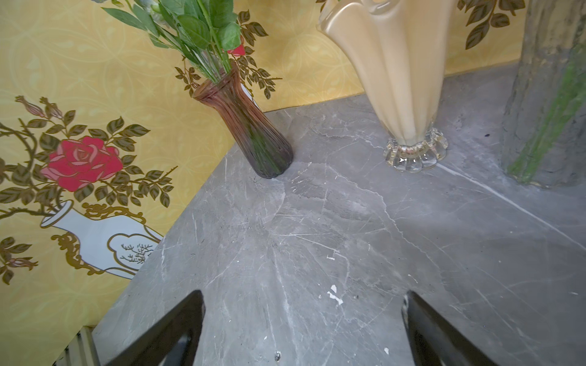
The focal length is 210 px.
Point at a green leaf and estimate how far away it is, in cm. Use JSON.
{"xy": [194, 31], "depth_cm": 29.5}
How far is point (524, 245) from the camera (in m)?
0.209
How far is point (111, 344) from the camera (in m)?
0.415
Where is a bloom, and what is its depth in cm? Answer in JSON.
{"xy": [84, 162], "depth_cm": 47.5}
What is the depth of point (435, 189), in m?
0.286
